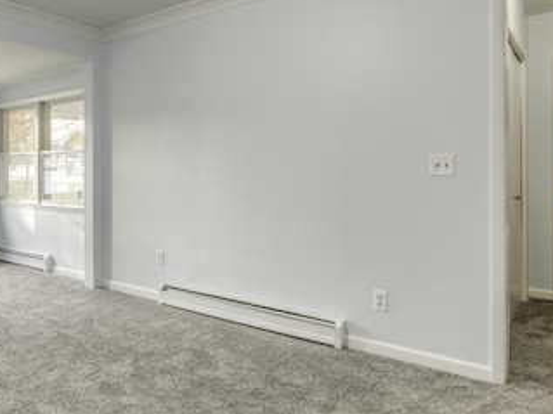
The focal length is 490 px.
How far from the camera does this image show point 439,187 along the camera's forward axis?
9.48ft

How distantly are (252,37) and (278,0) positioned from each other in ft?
1.02

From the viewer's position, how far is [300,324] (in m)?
3.32

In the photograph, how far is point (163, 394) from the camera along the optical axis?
2.48 metres

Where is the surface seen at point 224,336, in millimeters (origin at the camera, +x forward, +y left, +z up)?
(3344, 374, -863)

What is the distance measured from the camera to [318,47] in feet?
10.4

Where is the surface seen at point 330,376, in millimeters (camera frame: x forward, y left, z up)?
(2785, -264, -903)

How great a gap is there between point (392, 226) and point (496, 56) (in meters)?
1.08

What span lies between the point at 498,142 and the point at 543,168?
232cm

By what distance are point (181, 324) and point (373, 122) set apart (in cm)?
196

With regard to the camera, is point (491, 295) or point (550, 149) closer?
point (491, 295)

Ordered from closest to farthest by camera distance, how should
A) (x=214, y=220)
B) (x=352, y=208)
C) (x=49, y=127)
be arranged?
(x=352, y=208) → (x=214, y=220) → (x=49, y=127)

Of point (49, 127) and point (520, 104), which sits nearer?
point (520, 104)

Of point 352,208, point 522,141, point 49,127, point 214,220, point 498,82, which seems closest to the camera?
point 498,82

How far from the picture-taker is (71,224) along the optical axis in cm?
497

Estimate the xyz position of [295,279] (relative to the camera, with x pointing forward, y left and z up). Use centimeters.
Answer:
(342, -10, -48)

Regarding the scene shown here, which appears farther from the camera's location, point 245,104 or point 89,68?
point 89,68

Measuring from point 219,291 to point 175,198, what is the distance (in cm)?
85

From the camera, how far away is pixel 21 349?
2.96 meters

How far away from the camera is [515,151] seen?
3936mm

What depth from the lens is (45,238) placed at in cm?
525

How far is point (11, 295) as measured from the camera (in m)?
4.16

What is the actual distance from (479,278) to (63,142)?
433 centimetres
